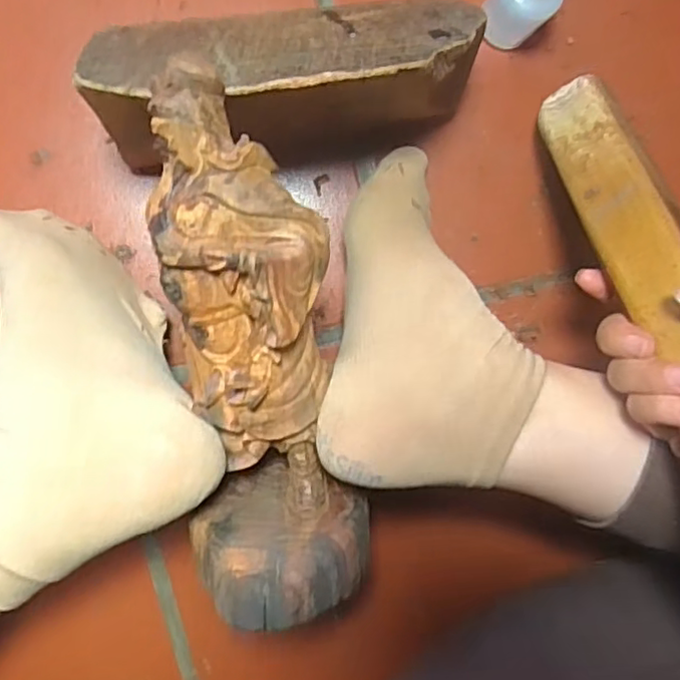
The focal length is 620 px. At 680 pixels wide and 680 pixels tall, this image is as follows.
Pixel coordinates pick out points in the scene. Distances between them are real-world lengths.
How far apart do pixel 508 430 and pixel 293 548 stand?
11.2cm

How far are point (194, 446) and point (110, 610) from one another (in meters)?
0.22

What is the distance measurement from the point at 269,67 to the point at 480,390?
0.17 meters

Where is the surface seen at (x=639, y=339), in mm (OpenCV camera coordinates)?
(133, 0, 277)

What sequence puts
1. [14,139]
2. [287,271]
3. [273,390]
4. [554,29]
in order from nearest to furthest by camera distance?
1. [287,271]
2. [273,390]
3. [14,139]
4. [554,29]

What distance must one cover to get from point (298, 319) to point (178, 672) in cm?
29.2

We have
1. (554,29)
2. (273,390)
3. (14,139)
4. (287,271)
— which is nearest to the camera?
(287,271)

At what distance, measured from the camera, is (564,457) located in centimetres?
29.3

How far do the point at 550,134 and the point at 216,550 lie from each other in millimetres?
295

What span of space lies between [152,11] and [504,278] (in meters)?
0.28

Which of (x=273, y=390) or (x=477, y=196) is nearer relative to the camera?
(x=273, y=390)

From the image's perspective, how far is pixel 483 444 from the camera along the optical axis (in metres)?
0.28

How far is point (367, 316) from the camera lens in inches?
12.03

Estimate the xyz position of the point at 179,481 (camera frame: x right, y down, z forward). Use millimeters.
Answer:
(-69, 60, 265)

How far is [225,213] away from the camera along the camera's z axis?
9.57 inches

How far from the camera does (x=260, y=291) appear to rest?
0.791 feet

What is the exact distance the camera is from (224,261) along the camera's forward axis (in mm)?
235

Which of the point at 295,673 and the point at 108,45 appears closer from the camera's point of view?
the point at 108,45

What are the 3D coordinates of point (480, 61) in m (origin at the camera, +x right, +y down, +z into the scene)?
(0.092, -0.182, 0.407)

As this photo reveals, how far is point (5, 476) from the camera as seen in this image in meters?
0.27

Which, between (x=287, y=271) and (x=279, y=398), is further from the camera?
(x=279, y=398)

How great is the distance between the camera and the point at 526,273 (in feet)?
1.39

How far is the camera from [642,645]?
1.105ft
